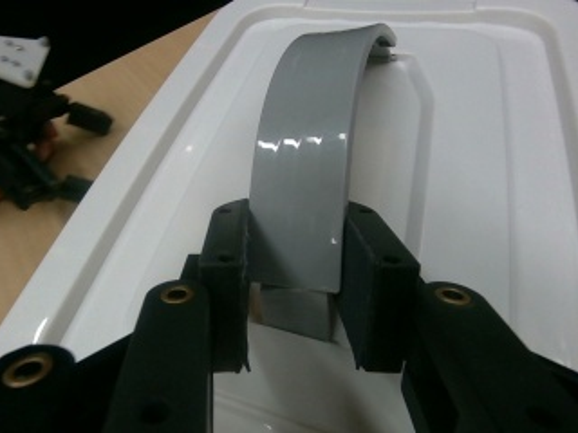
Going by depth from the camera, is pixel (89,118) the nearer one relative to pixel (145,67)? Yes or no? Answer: Yes.
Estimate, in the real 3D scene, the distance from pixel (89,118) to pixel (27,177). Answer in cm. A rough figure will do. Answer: 11
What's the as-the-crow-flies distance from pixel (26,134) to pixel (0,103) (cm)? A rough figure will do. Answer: 5
